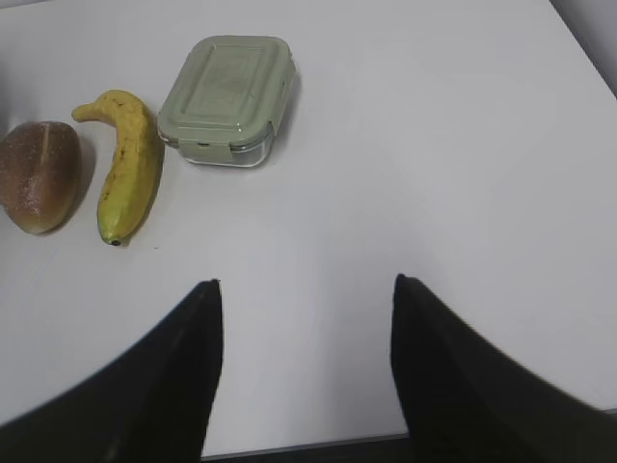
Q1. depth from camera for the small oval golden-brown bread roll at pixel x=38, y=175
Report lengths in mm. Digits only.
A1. 403

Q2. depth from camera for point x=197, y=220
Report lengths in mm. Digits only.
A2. 422

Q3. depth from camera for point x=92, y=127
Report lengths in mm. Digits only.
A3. 505

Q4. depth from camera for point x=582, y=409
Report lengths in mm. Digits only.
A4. 68

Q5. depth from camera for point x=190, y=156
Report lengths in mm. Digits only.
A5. 419

